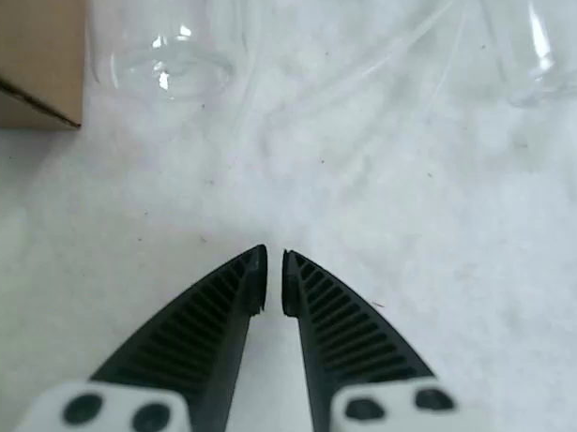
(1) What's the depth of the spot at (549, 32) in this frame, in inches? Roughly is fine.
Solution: around 6 inches
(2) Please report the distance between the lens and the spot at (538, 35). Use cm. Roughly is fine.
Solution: around 15 centimeters
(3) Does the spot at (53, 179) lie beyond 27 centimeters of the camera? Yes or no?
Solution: no
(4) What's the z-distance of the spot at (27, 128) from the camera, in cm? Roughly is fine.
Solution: around 14 centimeters
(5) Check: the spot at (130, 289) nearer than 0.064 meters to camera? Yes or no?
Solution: no
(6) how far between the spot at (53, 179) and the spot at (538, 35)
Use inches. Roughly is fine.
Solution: around 7 inches
